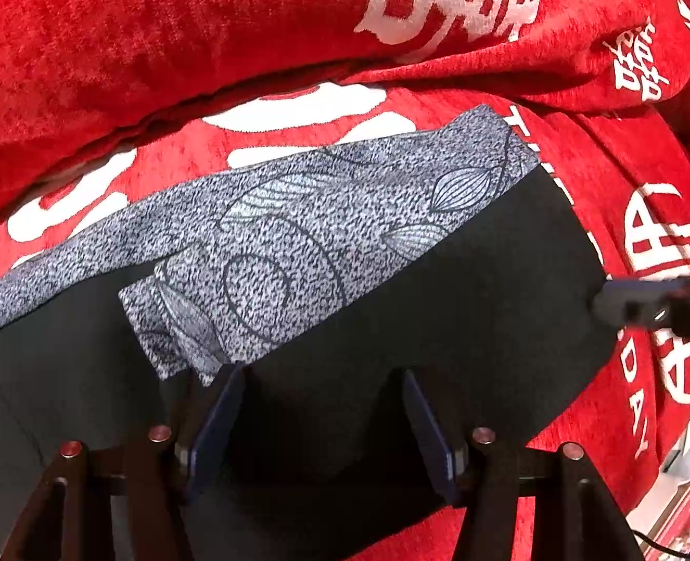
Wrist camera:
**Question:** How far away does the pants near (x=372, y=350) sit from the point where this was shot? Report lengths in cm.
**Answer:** 11.9 cm, roughly.

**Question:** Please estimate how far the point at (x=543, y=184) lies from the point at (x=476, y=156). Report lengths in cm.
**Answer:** Roughly 4.3 cm.

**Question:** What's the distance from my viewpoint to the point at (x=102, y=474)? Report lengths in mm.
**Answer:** Looks like 52 mm.

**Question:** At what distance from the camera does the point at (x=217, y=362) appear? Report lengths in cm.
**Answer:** Somewhere near 11.2 cm.

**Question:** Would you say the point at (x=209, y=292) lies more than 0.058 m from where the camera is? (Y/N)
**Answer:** Y

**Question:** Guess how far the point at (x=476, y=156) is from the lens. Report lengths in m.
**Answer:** Roughly 0.145 m.

